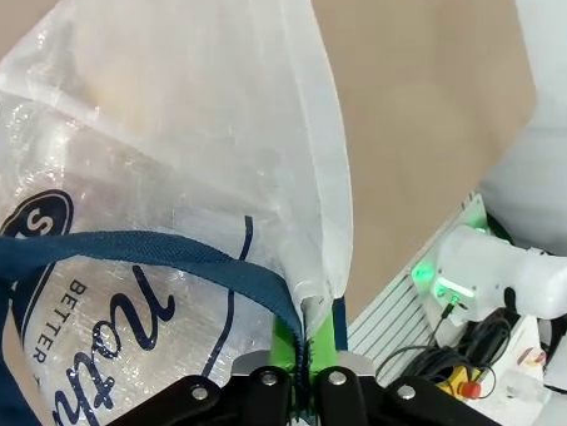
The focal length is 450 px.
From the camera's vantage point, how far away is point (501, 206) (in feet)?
4.17

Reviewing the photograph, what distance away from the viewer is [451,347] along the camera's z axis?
0.76 meters

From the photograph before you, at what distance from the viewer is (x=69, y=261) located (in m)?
0.18

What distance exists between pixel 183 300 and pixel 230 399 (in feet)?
0.26

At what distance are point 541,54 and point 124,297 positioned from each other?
41.28 inches

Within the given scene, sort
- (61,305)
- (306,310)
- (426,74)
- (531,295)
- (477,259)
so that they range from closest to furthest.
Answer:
(306,310) → (61,305) → (426,74) → (531,295) → (477,259)

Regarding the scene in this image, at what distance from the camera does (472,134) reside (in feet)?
1.89

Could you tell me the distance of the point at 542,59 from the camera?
35.15 inches

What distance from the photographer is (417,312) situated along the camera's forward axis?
767 millimetres

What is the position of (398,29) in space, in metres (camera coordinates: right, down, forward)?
(0.126, -0.202, 0.463)

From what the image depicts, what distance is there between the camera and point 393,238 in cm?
52.3

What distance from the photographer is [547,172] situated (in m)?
1.07

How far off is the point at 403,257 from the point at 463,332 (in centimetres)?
35.7

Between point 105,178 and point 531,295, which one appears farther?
point 531,295

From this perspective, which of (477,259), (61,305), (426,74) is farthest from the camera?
(477,259)

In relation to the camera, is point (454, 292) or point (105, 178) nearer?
point (105, 178)

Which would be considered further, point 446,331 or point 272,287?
point 446,331

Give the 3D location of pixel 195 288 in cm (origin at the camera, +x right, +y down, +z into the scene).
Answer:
(-3.4, 3.0, 17.4)

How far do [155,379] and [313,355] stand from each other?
0.08m

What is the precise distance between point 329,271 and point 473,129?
0.52m

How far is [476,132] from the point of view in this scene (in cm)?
58.0

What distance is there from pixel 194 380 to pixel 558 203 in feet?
4.12

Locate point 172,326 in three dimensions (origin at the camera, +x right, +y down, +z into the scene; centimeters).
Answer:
(-4.4, 4.4, 17.2)
